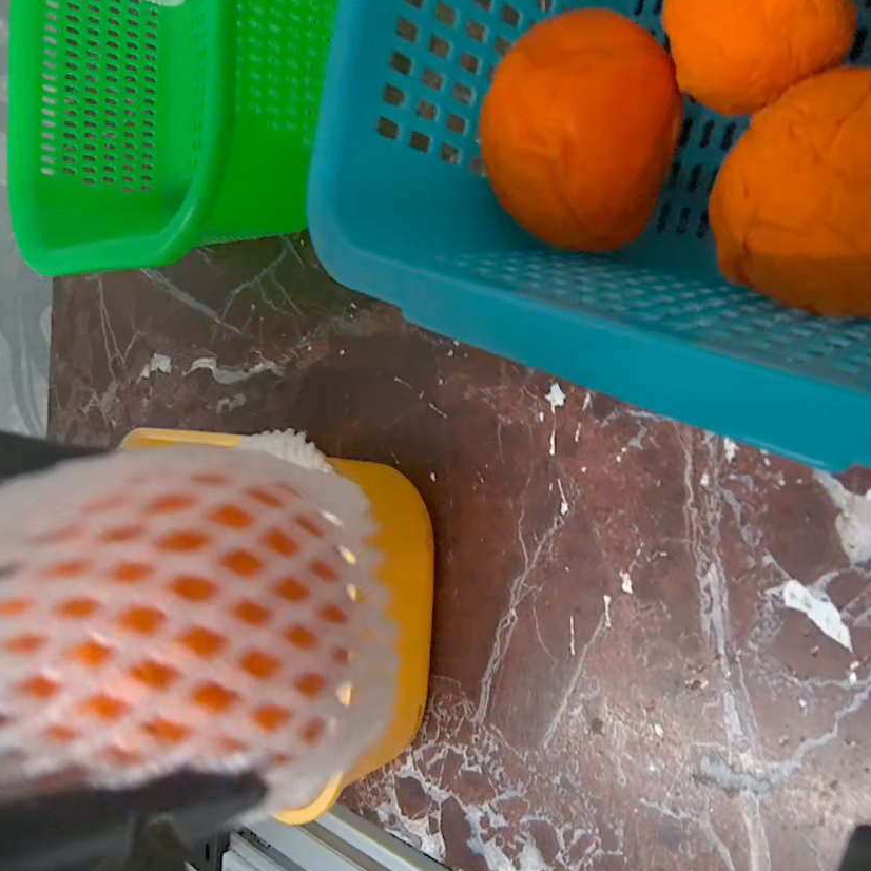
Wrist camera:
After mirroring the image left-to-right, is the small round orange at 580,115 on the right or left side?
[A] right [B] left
B
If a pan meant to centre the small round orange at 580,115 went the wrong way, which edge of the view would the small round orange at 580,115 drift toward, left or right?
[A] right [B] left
A
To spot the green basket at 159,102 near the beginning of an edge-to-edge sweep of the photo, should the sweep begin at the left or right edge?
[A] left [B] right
A
